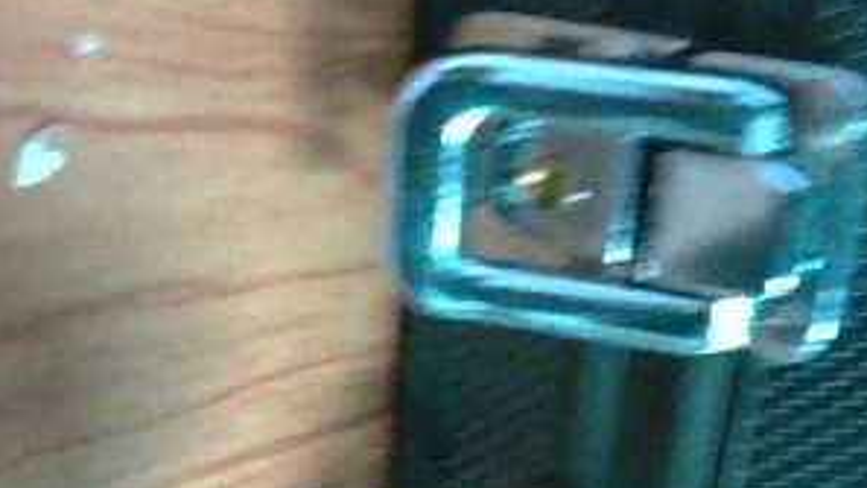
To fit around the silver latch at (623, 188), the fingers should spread 2.8 cm.
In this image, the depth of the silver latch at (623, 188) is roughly 10.2 cm.
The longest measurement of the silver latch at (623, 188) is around 4.1 cm.
